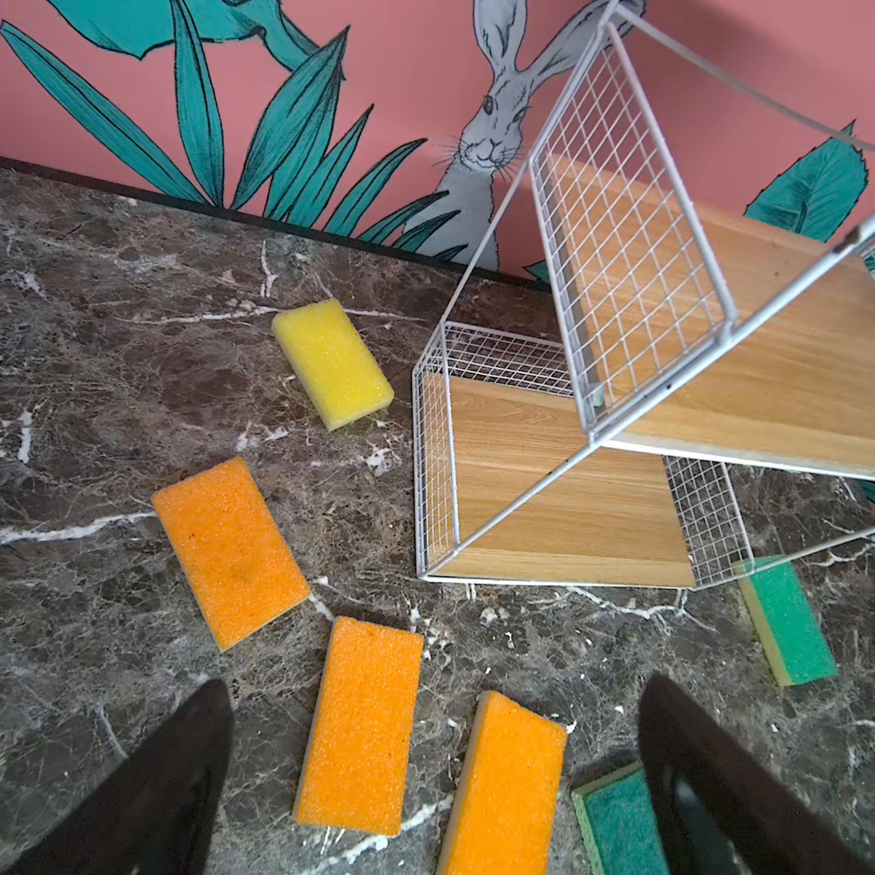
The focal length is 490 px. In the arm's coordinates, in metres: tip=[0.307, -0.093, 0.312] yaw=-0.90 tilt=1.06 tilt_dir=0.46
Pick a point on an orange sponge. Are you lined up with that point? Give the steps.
Orange sponge: pixel (249, 585)
Spot straight below the gripper: (274, 736)
Offset right in the image ≈ -0.034 m
Offset up in the image ≈ 0.087 m
Image right, in the arm's axes = (cos(yaw), sin(yaw)) = (cos(-0.90), sin(-0.90)) = (0.622, -0.783)
Image up, in the arm's axes = (-sin(yaw), cos(yaw)) = (0.783, 0.622)
Move = offset right · image right + offset up · image up = -0.034 · (0.622, -0.783) + 0.087 · (0.783, 0.622) = (0.047, 0.081) m
Target = tip + move = (0.307, -0.093) + (0.047, 0.081) = (0.354, -0.012) m
Distance to move = √(0.047² + 0.081²) = 0.094 m
Lined up (within 0.02 m)? 0.094 ≥ 0.02, so no
